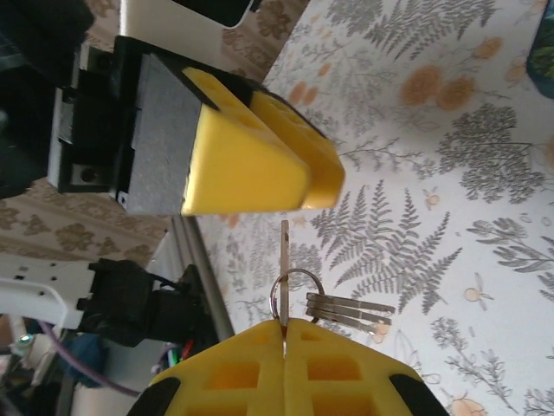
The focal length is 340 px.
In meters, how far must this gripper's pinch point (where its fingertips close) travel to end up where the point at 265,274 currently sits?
0.295

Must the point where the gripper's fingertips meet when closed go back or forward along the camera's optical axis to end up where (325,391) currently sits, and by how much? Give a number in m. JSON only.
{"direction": "back", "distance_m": 0.035}

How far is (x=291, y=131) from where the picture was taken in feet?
0.459

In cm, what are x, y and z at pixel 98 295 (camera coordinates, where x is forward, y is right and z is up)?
(37.6, -20.3, -9.8)

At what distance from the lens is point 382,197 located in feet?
0.950

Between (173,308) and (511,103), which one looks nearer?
(511,103)

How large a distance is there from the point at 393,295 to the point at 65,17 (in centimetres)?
25.8

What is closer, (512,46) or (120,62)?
(120,62)

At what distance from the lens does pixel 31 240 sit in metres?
0.644

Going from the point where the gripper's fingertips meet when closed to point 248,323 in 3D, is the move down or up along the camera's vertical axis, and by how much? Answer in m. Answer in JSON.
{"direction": "down", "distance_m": 0.094}

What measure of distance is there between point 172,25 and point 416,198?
20.5 cm

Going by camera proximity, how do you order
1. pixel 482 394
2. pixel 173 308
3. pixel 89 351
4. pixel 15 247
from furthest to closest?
pixel 89 351, pixel 15 247, pixel 173 308, pixel 482 394

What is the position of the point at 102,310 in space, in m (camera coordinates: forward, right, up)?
(0.370, -0.195, -0.113)

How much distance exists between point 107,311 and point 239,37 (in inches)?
20.39

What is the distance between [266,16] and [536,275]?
62.3 cm

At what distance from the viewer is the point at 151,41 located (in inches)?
5.57

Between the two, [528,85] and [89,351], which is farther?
[89,351]

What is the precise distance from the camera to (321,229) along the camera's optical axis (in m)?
0.336

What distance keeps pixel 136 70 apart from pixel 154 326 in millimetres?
361

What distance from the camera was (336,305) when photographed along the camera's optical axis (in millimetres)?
101

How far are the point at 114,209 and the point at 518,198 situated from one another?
2.217 feet

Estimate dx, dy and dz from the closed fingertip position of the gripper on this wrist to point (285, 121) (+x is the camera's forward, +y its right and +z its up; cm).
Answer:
(4.9, 0.1, 7.2)

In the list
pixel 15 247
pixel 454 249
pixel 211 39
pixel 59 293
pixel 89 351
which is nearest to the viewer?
pixel 211 39

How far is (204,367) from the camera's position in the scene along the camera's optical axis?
67 millimetres

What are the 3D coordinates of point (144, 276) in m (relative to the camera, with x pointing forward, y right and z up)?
(0.422, -0.169, -0.086)

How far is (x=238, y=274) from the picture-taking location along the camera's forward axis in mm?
431

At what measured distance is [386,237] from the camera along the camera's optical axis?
0.270 m
